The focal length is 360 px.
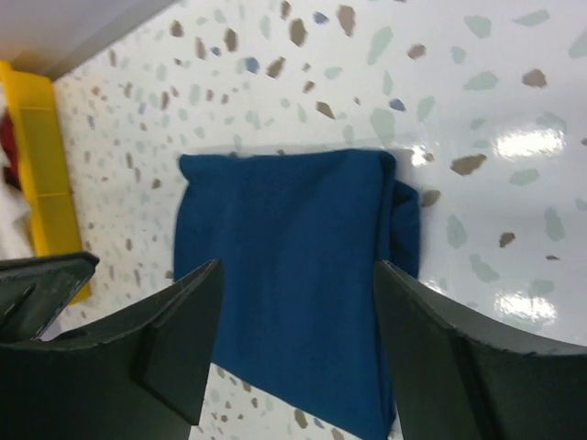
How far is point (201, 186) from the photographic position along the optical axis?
33.5 centimetres

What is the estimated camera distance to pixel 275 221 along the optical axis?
0.927ft

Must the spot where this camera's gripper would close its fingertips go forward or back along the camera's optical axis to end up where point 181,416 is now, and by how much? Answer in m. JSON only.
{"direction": "back", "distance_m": 0.053}

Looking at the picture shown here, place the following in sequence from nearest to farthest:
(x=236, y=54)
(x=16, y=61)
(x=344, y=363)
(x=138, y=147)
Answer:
(x=344, y=363)
(x=236, y=54)
(x=138, y=147)
(x=16, y=61)

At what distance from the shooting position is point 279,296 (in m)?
0.290

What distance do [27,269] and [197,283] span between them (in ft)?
0.600

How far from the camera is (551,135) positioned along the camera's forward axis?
7.11 inches

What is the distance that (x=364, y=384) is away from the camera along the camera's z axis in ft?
0.830

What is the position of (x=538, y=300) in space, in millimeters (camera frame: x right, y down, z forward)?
(132, 41, 197)

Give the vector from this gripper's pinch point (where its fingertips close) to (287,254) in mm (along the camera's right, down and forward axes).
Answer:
(-9, 4, 130)

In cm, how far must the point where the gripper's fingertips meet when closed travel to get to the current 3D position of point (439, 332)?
7.7

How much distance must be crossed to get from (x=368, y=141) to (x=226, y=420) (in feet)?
1.144

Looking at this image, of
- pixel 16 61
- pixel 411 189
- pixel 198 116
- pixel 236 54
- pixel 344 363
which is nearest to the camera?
pixel 411 189

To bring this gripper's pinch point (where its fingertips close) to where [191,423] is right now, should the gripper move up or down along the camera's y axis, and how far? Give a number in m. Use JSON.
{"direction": "down", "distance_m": 0.041}

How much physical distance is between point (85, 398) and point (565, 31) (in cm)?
23.0

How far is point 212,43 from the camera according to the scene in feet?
1.027

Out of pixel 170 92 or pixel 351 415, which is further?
pixel 170 92

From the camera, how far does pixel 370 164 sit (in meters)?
0.225

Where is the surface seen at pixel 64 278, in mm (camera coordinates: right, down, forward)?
(-156, 35, 236)

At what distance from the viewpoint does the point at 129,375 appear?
69 millimetres

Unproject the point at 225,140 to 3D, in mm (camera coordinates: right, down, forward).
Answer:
(-68, -77, 325)

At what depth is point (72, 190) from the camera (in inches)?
21.52

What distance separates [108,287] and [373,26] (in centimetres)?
50.2

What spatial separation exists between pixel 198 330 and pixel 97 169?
1.507ft

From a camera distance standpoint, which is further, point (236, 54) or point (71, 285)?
point (236, 54)

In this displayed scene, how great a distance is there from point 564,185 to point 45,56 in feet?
2.000

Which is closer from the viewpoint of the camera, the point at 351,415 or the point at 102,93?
the point at 351,415
